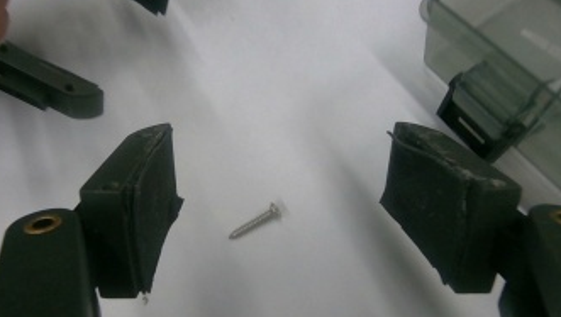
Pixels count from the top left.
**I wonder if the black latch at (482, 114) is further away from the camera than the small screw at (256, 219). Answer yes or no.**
No.

